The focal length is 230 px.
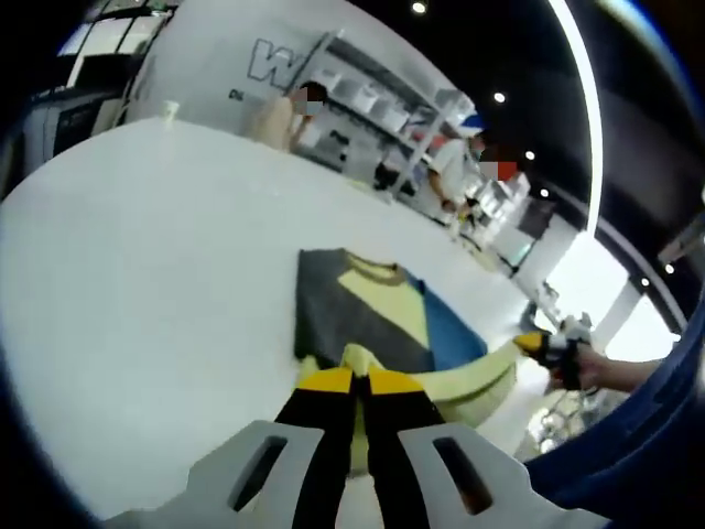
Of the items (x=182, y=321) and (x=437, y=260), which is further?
(x=437, y=260)

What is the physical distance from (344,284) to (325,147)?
8.609 feet

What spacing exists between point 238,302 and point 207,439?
0.446 feet

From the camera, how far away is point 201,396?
0.386ft

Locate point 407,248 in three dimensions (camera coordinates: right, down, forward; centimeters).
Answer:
(13.7, -4.9, 65.7)

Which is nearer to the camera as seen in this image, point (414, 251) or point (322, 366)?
point (322, 366)

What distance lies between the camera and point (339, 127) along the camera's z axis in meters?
2.43

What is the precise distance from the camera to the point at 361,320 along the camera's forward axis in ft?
0.94

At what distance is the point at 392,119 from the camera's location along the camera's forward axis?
205.2cm

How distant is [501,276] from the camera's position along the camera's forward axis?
4.810 feet

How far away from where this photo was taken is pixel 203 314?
172mm

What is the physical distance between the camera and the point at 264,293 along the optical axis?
0.779ft

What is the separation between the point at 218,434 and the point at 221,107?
2.72 metres

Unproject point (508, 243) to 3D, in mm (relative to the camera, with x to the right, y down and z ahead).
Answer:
(3161, -484, 4233)

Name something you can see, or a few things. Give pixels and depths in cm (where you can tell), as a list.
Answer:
- garment (375,321): 29.6 cm
- white table (143,252)

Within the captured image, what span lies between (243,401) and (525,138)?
461.6 cm

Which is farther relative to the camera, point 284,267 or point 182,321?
point 284,267

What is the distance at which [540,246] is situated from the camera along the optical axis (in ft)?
13.72
